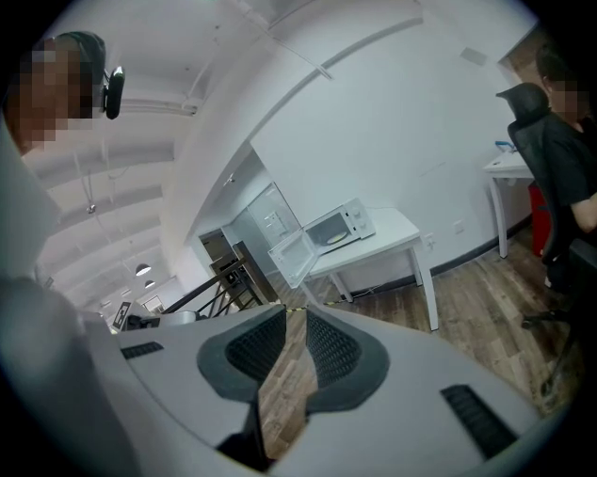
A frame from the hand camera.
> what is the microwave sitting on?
a white table
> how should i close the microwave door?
swing it gently on its hinge and push until it latches, making sure nothing is in the way.
> Is the camera more than 0.7 m away from the microwave near [343, 226]?
Yes
> Checking: how far is pixel [394, 273] from my camera right now? Roughly is fine. Tell me briefly.
1.26 m from the camera.
> Figure out whether pixel [364, 278] or pixel [337, 151] is nearer the camera. Tell me briefly.
Pixel [337, 151] is closer.
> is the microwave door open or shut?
open
